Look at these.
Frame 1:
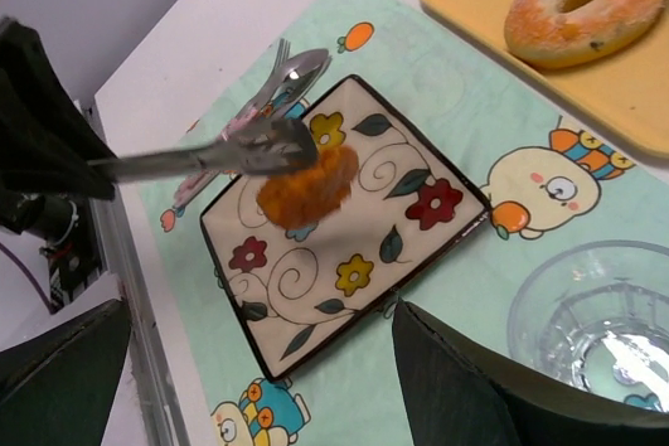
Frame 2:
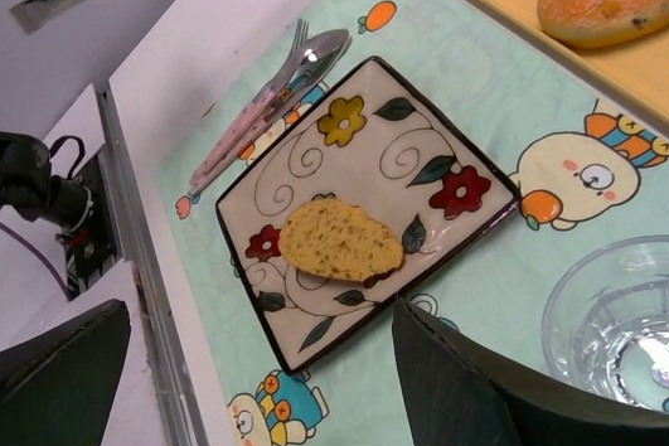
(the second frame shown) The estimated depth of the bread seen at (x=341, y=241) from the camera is 375 mm.
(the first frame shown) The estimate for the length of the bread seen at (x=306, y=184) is 73 mm.
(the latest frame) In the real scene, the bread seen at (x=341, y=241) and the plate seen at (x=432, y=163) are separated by 89 mm, point to point.
